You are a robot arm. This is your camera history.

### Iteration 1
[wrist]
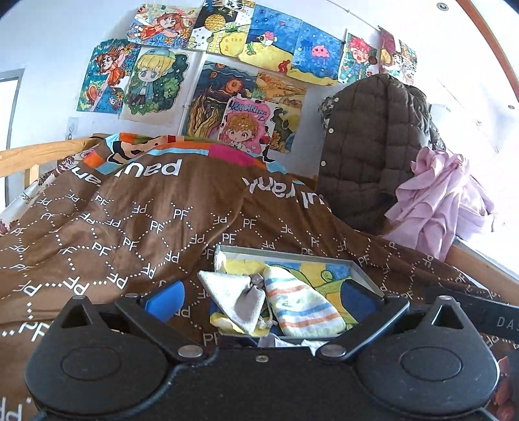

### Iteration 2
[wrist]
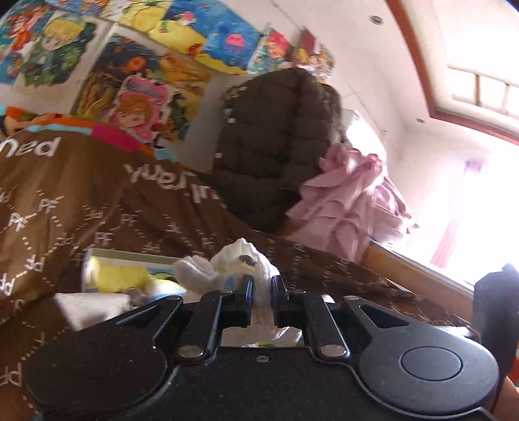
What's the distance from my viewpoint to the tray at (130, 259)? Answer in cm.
37.4 cm
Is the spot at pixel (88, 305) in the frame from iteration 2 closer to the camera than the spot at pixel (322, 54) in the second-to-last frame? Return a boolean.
true
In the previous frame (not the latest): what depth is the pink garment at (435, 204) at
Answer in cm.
54.3 cm
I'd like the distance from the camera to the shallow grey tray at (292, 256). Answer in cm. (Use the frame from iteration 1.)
57.0 cm
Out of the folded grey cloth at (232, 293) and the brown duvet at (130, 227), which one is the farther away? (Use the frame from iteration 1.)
the brown duvet
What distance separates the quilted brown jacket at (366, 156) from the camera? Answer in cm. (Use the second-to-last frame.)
81.7 cm
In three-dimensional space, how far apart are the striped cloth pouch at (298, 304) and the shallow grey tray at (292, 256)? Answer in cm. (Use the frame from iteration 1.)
17.2 cm
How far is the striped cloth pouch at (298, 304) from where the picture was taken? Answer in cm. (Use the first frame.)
41.2 cm
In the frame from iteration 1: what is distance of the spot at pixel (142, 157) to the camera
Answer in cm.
64.1 cm
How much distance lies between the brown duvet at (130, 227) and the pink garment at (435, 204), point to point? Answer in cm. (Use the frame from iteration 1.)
75.6 cm
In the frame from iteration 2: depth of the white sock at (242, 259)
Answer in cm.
15.1 cm
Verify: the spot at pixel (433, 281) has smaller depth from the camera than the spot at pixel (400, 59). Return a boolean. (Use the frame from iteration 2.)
true
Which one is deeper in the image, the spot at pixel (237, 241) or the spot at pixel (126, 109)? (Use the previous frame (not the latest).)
the spot at pixel (126, 109)
